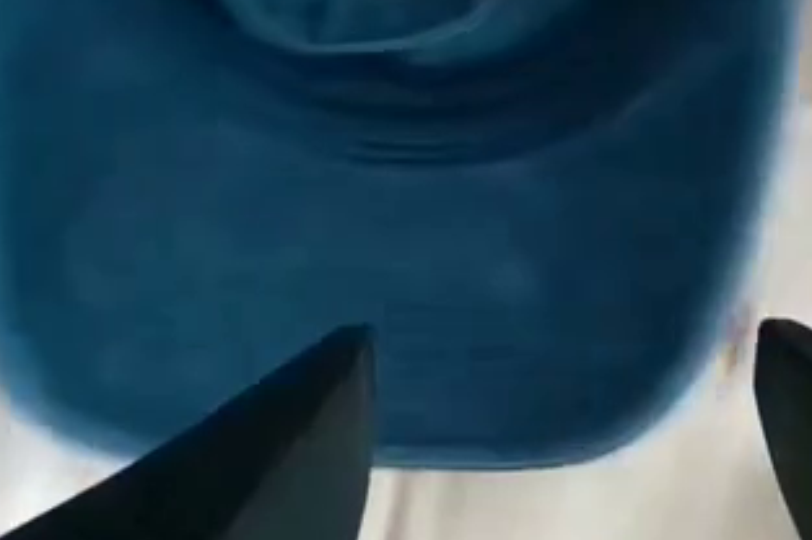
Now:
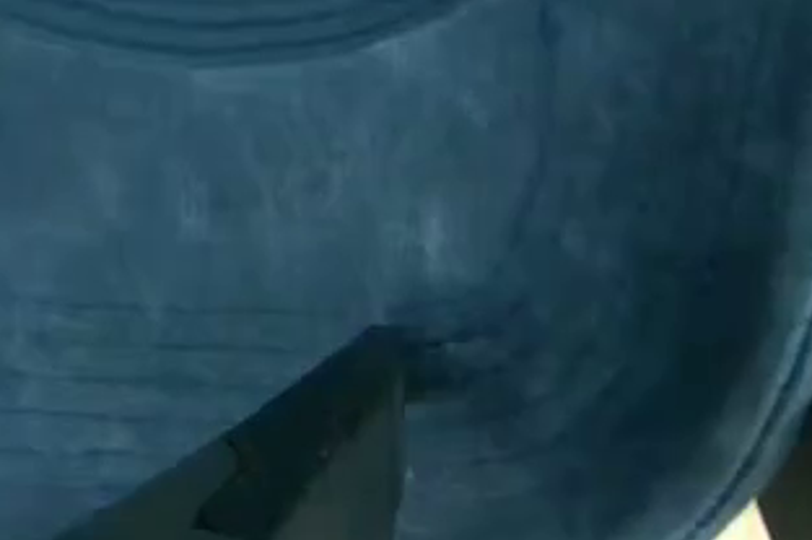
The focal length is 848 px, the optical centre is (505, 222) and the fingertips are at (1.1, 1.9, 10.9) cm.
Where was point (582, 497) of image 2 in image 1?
[587, 411]
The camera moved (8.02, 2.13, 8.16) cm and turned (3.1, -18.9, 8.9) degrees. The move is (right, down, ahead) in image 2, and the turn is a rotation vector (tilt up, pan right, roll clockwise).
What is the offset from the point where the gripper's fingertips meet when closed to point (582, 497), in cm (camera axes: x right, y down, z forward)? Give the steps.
Same point in image 1: (587, 411)
Lens distortion: small
With the camera's turn undone = (587, 411) rotated by (-3.1, 18.9, -8.9) degrees = (930, 441)
Shift in x = 930 - 582 = 348 px
Pixels from centre = 930 - 505 = 425 px
Depth = (focal length × move right - pixels from centre × move ahead) / shift = (848 × 8.02 - 425 × 8.16) / 348 = (6800.96 - 3468) / 348 = 3332.96 / 348 = 9.6 cm
Right of the camera = (x - centre x) × depth / focal length = (582 - 505) × 9.6 / 848 = 0.9 cm
Down from the camera = (y - centre y) × depth / focal length = (497 - 222) × 9.6 / 848 = 3.1 cm
Offset = (right, down, depth) - fingertips = (0.9, 3.1, 9.6) - (1.1, 1.9, 10.9) = (-0.2, 1.2, -1.3) cm
If I closed now, would that point be between the fingertips? yes
